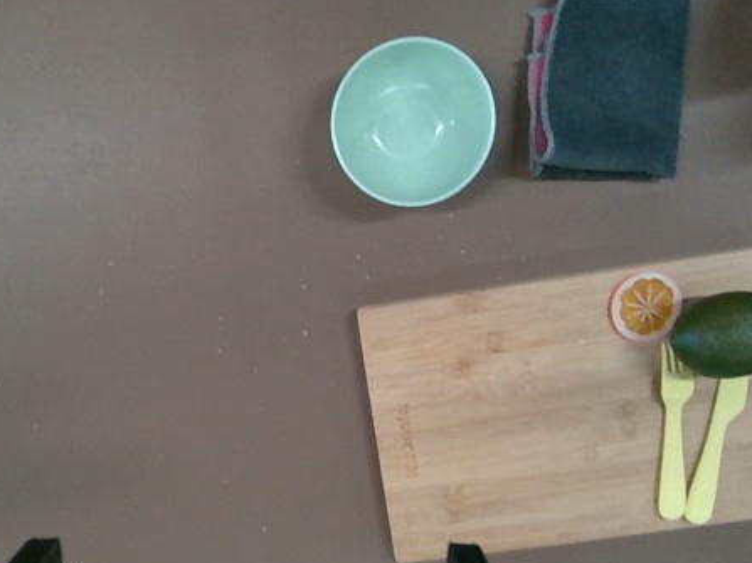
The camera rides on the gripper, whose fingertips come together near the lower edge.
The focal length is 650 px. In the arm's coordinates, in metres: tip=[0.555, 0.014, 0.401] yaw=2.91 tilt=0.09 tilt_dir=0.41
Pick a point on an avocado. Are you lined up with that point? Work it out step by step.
Avocado: pixel (730, 335)
Where the gripper would land: (320, 311)
Gap right in the picture: about 0.302 m
Gap up in the picture: about -0.008 m
Picture right, in the arm's axes = (cos(yaw), sin(yaw)) = (cos(2.91), sin(2.91)) = (-0.973, 0.230)
Picture up, in the arm's axes = (-sin(yaw), cos(yaw)) = (-0.230, -0.973)
Move = gap right * picture right + gap up * picture up = 0.302 * (-0.973, 0.230) + (-0.008) * (-0.230, -0.973) = (-0.292, 0.077) m
Goal = tip + move = (0.555, 0.014) + (-0.292, 0.077) = (0.263, 0.091) m
Length of the move = sqrt((-0.292)^2 + 0.077^2) = 0.302 m
Lined up (within 0.02 m)? 0.302 >= 0.02, so no
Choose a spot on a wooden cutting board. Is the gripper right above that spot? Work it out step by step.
Wooden cutting board: pixel (518, 412)
Where the gripper would land: (320, 311)
Gap right in the picture: about 0.168 m
Gap up in the picture: about -0.087 m
Picture right, in the arm's axes = (cos(yaw), sin(yaw)) = (cos(2.91), sin(2.91)) = (-0.973, 0.230)
Picture up, in the arm's axes = (-sin(yaw), cos(yaw)) = (-0.230, -0.973)
Move = gap right * picture right + gap up * picture up = 0.168 * (-0.973, 0.230) + (-0.087) * (-0.230, -0.973) = (-0.143, 0.123) m
Goal = tip + move = (0.555, 0.014) + (-0.143, 0.123) = (0.412, 0.137) m
Length of the move = sqrt((-0.143)^2 + 0.123^2) = 0.189 m
Lined up (within 0.02 m)? 0.189 >= 0.02, so no
